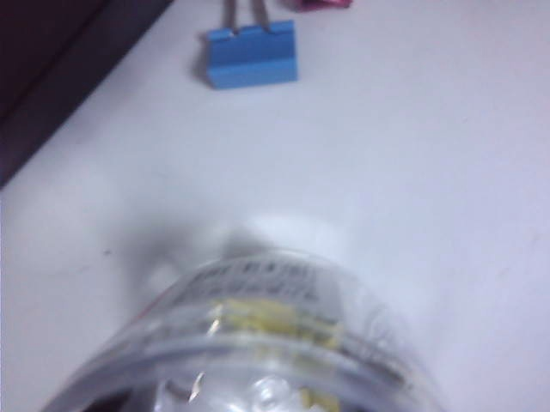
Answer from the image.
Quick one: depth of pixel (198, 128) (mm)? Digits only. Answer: 122
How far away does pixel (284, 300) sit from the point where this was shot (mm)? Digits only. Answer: 104
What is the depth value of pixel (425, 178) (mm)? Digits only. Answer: 120
